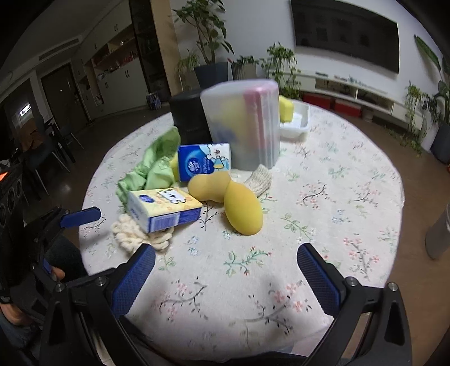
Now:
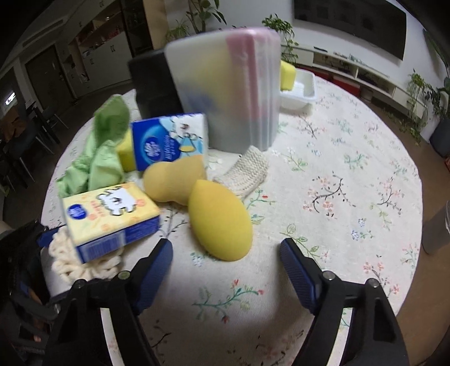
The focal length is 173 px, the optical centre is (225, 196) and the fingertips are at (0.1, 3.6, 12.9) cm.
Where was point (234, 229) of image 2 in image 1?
[252, 214]
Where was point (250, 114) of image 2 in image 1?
[259, 144]
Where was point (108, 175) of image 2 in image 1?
[163, 181]
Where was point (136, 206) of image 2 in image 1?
[186, 200]
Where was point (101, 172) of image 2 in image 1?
[157, 178]
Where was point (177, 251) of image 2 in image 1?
[213, 230]
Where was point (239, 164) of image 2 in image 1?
[252, 176]
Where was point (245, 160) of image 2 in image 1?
[257, 173]
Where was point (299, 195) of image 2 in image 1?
[293, 196]
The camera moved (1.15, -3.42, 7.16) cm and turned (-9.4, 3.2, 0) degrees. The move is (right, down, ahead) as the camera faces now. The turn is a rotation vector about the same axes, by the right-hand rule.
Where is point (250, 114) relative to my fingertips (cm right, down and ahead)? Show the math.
Same point in image 1: (259, 144)
Lens distortion: small
Without the rotation = (259, 144) rotated by (9.4, -3.2, 0) degrees = (251, 112)
Disparity in y = 112 - 114 = -2 px, too small to triangulate
Estimated depth ≈ 14.0 cm
Right of the camera ≈ 2.2 cm
Down from the camera ≈ -7.2 cm
Offset = (right, down, depth) - fingertips = (2.2, -7.2, 14.0) - (0.1, 3.6, 12.9) = (2.1, -10.8, 1.1) cm
Between the fingers? no
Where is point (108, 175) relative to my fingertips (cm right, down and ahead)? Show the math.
Same point in image 1: (163, 181)
Lens distortion: too large to triangulate
Estimated depth ≈ 12.5 cm
Right of the camera ≈ -10.2 cm
Down from the camera ≈ -1.8 cm
Offset = (right, down, depth) - fingertips = (-10.2, -1.8, 12.5) - (0.1, 3.6, 12.9) = (-10.3, -5.4, -0.4) cm
Between the fingers? no
